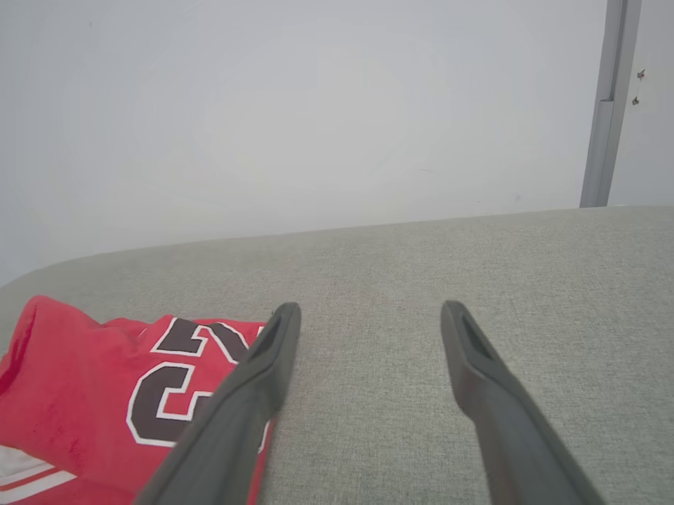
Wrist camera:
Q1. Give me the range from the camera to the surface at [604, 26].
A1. 44.2 cm

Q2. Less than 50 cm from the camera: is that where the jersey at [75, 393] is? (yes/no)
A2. yes

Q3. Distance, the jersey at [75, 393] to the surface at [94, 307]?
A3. 24.2 cm

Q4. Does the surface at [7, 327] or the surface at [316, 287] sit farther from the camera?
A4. the surface at [7, 327]

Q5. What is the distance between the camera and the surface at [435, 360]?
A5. 24.2 cm

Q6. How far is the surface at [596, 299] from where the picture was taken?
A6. 25.9 cm

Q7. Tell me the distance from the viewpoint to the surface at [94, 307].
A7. 43.2 cm

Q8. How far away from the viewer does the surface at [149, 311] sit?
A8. 38.5 cm

